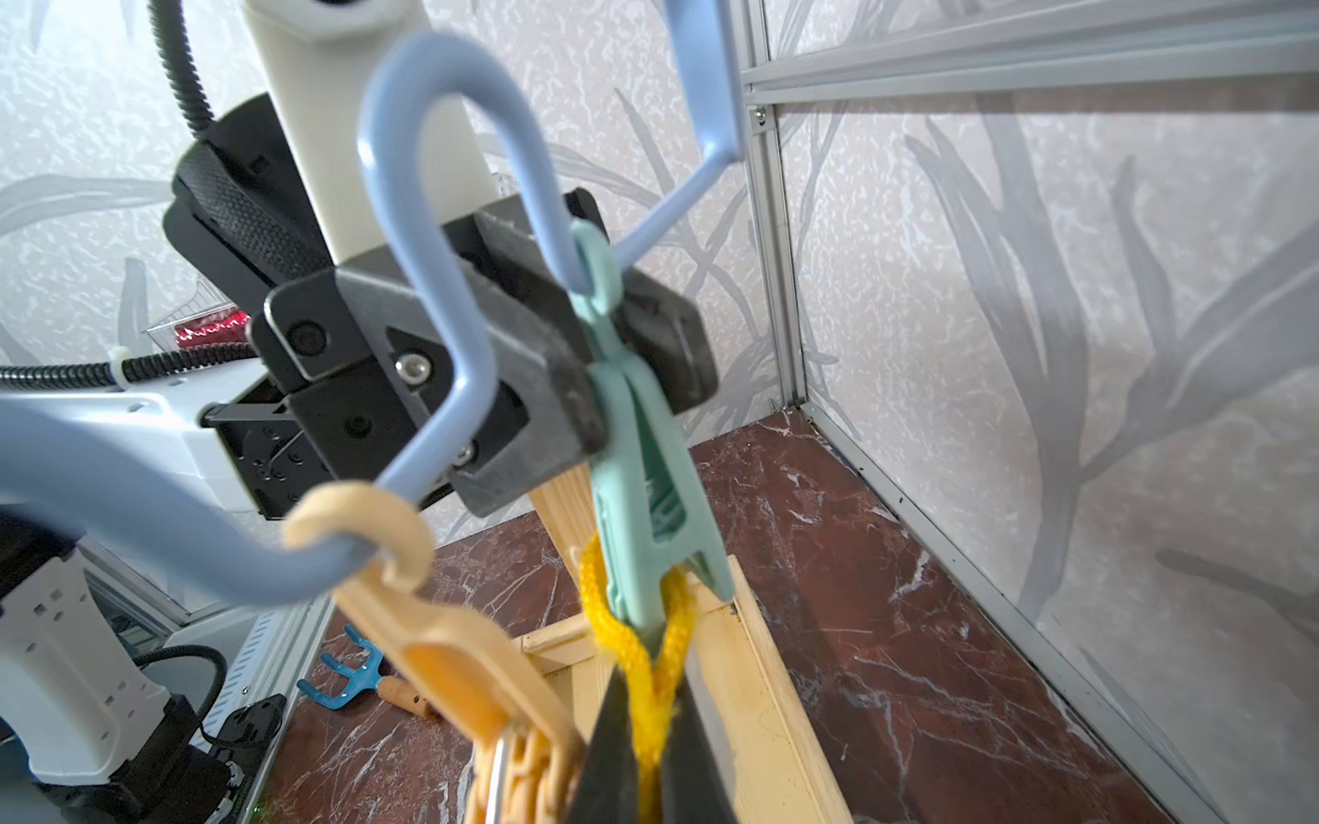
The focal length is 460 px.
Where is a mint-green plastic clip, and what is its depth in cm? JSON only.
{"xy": [657, 524], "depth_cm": 8.6}
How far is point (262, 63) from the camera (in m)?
0.099
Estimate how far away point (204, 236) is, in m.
0.150
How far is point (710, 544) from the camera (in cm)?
9.0
